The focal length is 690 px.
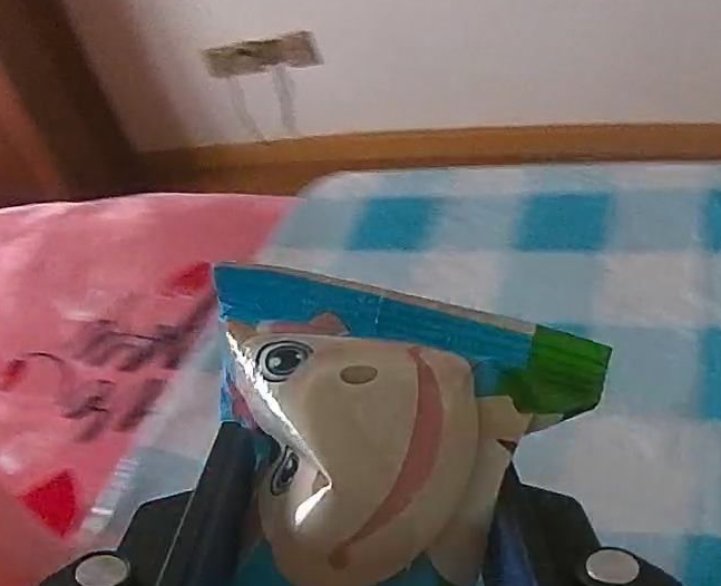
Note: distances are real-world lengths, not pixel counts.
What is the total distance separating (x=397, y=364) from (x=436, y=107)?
1600mm

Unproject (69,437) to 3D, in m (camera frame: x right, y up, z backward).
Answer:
(-0.260, -0.131, -0.569)

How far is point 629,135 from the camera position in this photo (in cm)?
145.3

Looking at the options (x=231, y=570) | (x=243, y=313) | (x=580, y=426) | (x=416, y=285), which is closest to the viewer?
(x=231, y=570)

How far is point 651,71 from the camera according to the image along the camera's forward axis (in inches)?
51.92

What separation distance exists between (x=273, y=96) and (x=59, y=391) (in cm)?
134.4

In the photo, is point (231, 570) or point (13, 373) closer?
point (231, 570)

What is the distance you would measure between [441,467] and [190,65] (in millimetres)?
1941

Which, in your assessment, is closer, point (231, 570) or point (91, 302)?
point (231, 570)

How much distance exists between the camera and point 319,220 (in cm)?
49.0

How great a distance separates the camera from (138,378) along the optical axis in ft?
1.961

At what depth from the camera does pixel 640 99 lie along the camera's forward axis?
137.6 centimetres

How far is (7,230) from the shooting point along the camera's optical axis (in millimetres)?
942

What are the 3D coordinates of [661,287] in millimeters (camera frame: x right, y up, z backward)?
(159, 2, -339)

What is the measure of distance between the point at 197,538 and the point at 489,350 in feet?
0.178

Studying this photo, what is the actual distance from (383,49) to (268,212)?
0.975 m

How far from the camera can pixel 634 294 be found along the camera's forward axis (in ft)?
1.123

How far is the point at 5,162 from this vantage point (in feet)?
6.631

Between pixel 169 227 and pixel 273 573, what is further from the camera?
pixel 169 227

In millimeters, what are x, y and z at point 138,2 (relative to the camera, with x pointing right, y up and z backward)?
(-631, 817, -1752)

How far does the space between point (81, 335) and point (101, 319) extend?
1.10 inches

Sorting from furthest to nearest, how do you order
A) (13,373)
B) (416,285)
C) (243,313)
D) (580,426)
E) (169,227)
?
(169,227)
(13,373)
(416,285)
(580,426)
(243,313)

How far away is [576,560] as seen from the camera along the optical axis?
0.254 feet
